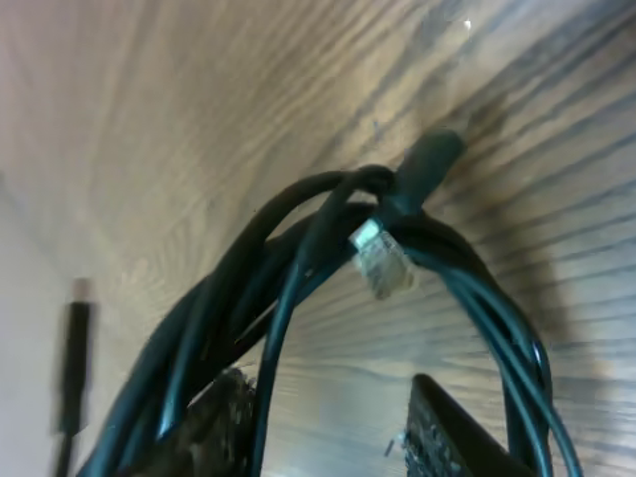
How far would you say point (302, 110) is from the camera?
0.171 meters

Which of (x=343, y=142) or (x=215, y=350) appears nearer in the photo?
(x=215, y=350)

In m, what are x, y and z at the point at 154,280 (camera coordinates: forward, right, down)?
(0.426, -0.159, 0.041)

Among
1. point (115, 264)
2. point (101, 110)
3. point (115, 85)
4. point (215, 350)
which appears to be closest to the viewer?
point (215, 350)

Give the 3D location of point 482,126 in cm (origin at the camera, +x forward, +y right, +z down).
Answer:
(12.3, 4.8, -3.3)

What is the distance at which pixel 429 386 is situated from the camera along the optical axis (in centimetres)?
8.4

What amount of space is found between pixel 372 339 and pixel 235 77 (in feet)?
0.462

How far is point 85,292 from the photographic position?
2.443 feet

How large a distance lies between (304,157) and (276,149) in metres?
0.017

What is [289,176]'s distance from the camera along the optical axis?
0.649 feet

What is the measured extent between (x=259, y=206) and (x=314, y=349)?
0.099m

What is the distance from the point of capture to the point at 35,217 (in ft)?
2.346

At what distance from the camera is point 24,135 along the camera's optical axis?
49.6cm

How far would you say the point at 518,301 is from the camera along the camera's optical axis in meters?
0.145

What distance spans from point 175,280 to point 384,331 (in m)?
0.235

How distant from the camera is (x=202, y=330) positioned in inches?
3.55

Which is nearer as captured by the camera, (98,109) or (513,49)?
(513,49)

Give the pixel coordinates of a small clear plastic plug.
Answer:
[379,265]
